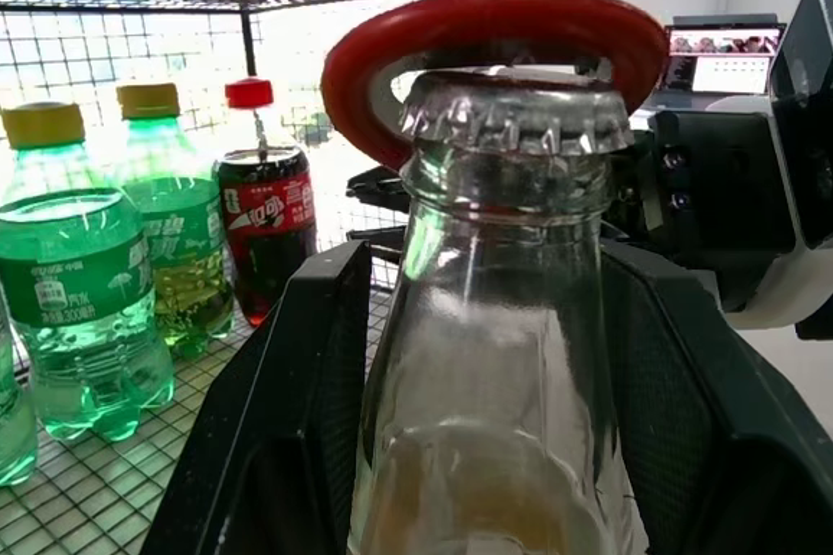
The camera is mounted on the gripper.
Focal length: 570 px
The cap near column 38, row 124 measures 2 cm across.
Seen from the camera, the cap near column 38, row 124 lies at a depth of 24 cm.
